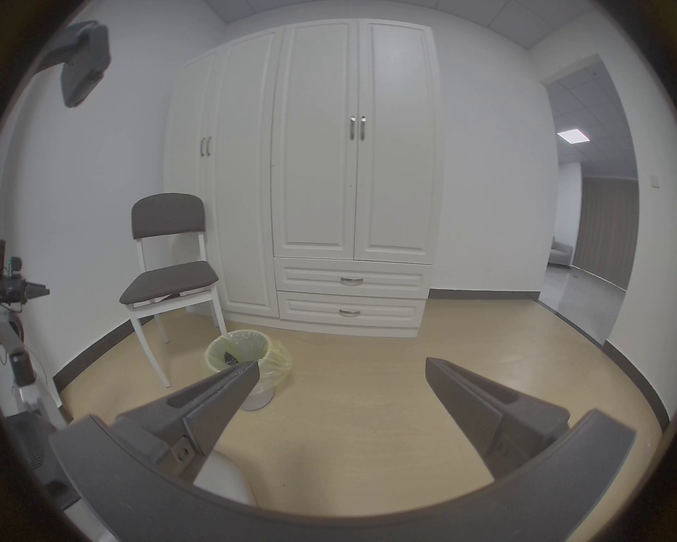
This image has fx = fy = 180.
the spot at pixel <380, 312> camera depth = 942 millimeters
the spot at pixel <429, 163> depth from viewpoint = 691 millimeters
z offset the spot at pixel <495, 317> from the spot at pixel <204, 176> = 369 millimeters
the spot at pixel <189, 213> depth estimate = 745 millimeters
the spot at pixel <240, 335> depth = 626 millimeters
the spot at pixel <351, 407> distance to camera = 588 millimeters
